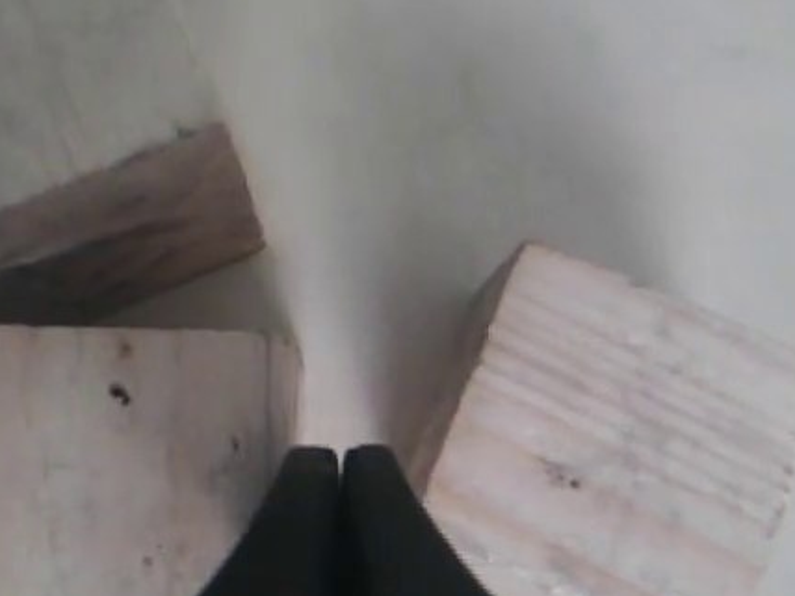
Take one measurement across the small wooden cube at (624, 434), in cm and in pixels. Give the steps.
Physical span ≈ 4.8 cm
Edge pixels: (559, 594), (679, 302)
Apparent span = √((679 - 559)² + (594 - 302)²) = 316 px
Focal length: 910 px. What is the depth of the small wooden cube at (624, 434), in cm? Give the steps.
Depth = focal length × physical span / apparent span = 910 × 4.8 / 316 = 13.8 cm
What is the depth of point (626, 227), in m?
0.197
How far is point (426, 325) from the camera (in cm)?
19.3
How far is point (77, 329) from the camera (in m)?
0.130
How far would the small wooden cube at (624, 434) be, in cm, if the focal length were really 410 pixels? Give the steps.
Depth = focal length × physical span / apparent span = 410 × 4.8 / 316 = 6.2 cm
